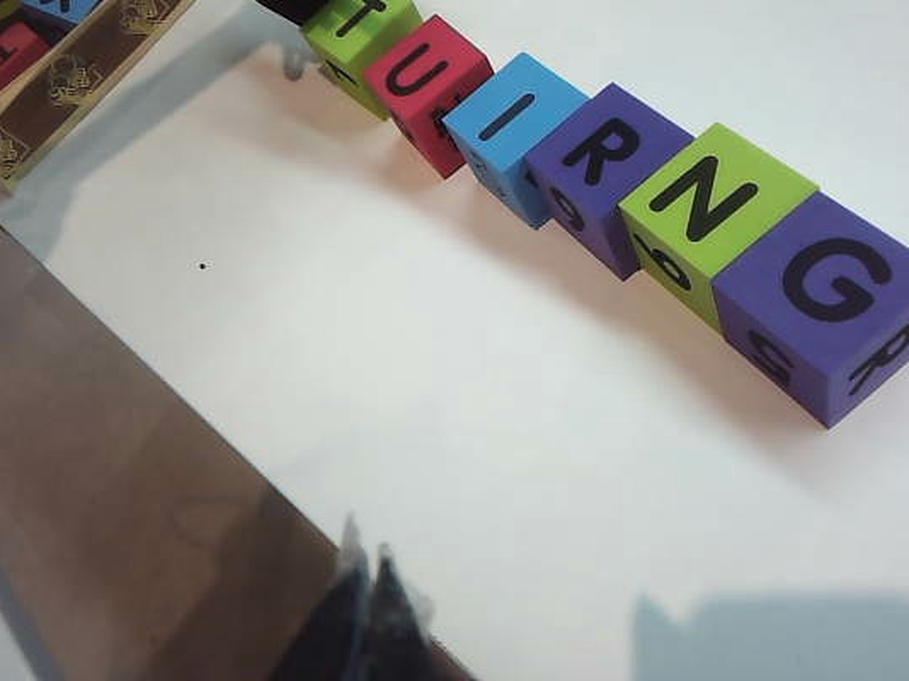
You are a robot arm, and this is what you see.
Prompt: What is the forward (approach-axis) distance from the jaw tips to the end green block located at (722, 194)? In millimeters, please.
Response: The end green block located at (722, 194) is 196 mm ahead.

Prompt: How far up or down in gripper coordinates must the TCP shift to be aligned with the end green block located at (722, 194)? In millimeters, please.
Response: The up/down move of the end effector in its own frame that lines it up with the end green block located at (722, 194) is 43 mm down.

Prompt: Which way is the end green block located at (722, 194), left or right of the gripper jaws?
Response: Easy: right.

